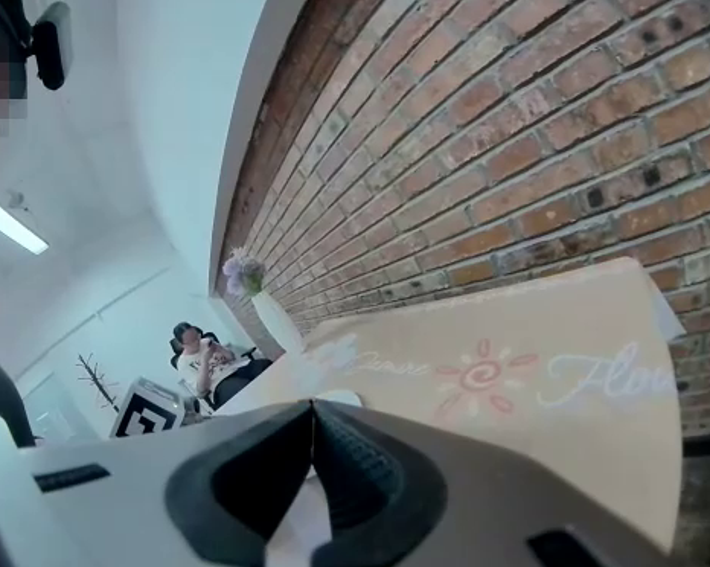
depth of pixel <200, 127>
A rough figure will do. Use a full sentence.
The camera is separated from pixel <200, 127> by 636 mm.
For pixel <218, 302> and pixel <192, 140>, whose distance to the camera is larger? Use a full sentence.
In terms of distance to the camera, between pixel <218, 302> and pixel <192, 140> the larger belongs to pixel <218, 302>.
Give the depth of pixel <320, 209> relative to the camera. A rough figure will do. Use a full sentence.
The depth of pixel <320, 209> is 730 mm.
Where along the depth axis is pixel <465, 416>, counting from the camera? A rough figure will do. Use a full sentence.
The estimated depth of pixel <465, 416> from the camera is 200 mm.
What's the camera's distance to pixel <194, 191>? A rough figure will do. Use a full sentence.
The camera is separated from pixel <194, 191> by 1012 mm.
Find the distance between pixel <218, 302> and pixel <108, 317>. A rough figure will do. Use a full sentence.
The 3D distance between pixel <218, 302> and pixel <108, 317> comes to 1617 mm.
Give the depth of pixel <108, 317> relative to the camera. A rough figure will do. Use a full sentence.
Pixel <108, 317> is at a depth of 2013 mm.
